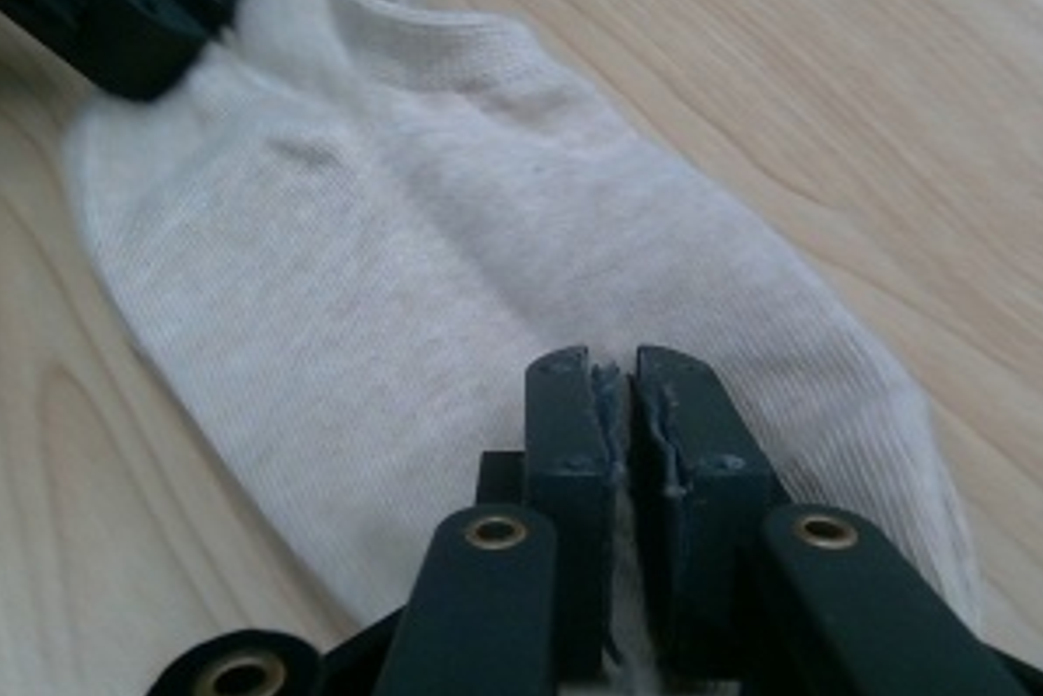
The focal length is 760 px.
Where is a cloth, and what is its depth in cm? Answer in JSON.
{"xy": [386, 215], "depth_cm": 12.5}
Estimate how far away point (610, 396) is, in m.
0.095
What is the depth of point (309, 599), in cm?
9.6
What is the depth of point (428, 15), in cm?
14.9
